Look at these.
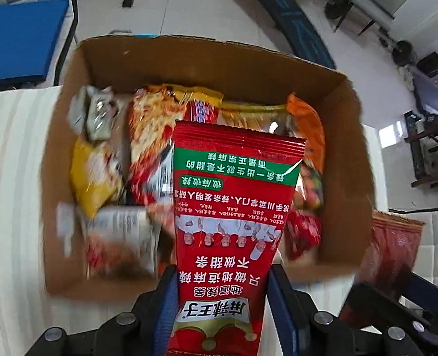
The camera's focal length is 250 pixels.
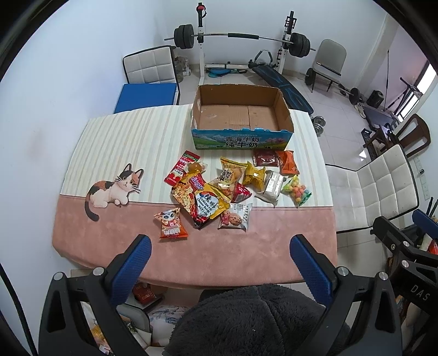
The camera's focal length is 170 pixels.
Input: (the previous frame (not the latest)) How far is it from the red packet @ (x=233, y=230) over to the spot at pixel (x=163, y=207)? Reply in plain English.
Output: In the real scene, the red packet @ (x=233, y=230) and the spot at pixel (x=163, y=207) are separated by 0.146m, point to point.
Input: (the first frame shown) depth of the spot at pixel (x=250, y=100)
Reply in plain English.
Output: Seen from the camera, the spot at pixel (x=250, y=100) lies at a depth of 0.346m.
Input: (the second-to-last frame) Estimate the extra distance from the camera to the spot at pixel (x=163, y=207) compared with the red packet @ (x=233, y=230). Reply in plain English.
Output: Taking the red packet @ (x=233, y=230) as the reference, the spot at pixel (x=163, y=207) is farther away by 0.134m.
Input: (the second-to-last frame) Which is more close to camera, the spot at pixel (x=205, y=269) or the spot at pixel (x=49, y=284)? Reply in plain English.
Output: For the spot at pixel (x=205, y=269) versus the spot at pixel (x=49, y=284), closer to the camera is the spot at pixel (x=205, y=269).
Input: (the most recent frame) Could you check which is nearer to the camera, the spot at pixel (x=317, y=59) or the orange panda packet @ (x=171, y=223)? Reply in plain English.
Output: For the spot at pixel (x=317, y=59) versus the orange panda packet @ (x=171, y=223), closer to the camera is the orange panda packet @ (x=171, y=223).
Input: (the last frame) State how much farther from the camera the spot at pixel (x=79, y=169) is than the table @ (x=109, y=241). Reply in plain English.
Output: Measured from the camera, the spot at pixel (x=79, y=169) sits behind the table @ (x=109, y=241) by 0.107m.
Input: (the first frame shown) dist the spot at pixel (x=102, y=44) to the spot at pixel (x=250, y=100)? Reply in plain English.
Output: Taking depth into account, the spot at pixel (x=102, y=44) and the spot at pixel (x=250, y=100) are 0.210m apart.
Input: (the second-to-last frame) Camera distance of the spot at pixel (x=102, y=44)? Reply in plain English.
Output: From the lens, the spot at pixel (x=102, y=44) is about 0.221m away.
